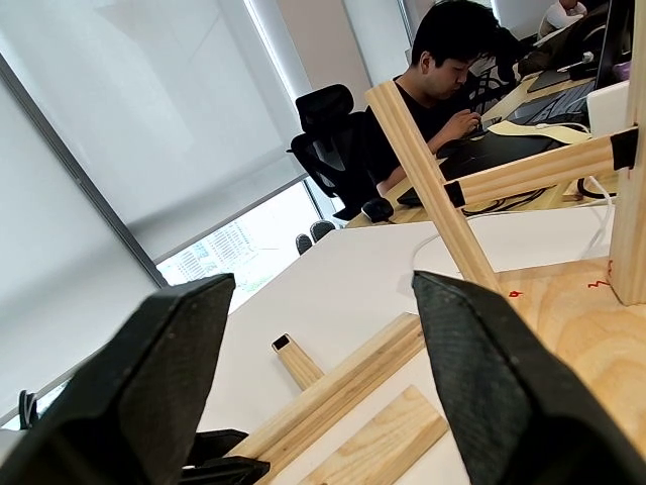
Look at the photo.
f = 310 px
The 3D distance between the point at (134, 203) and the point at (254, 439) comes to 1.265 metres.
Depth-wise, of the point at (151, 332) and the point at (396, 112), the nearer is the point at (151, 332).
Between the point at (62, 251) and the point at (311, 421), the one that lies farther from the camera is the point at (62, 251).
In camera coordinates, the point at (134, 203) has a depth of 1.244 metres.
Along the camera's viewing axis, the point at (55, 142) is 1.071 metres out.
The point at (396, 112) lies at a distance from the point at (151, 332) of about 0.239 metres.
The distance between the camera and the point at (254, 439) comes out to 0.265 metres.
